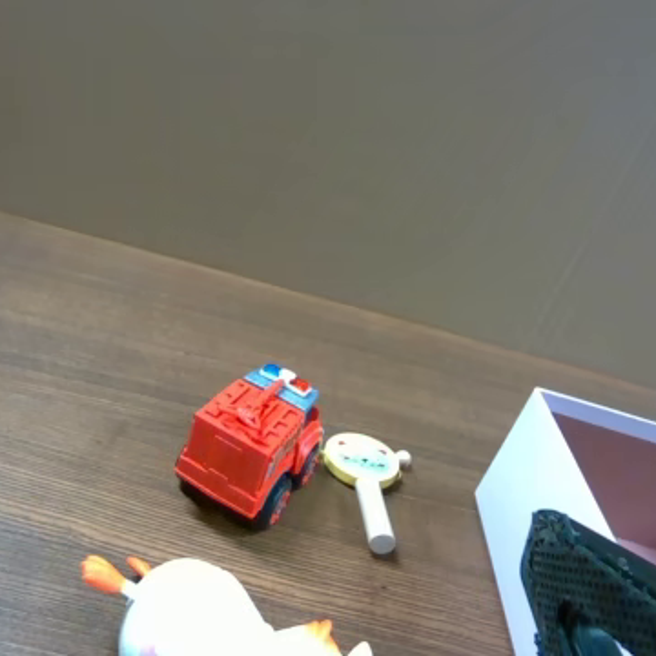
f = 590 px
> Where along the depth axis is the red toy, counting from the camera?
29.7 cm
